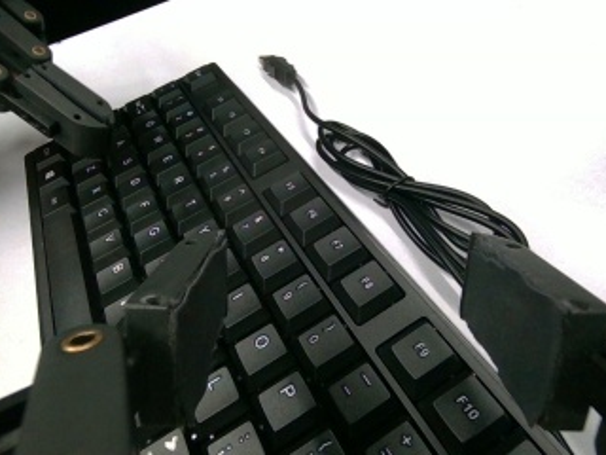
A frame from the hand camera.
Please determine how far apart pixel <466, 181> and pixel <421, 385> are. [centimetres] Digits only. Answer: 10.5
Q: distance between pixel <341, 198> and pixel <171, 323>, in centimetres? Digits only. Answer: 13.6
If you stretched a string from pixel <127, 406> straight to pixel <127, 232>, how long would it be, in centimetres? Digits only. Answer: 14.5
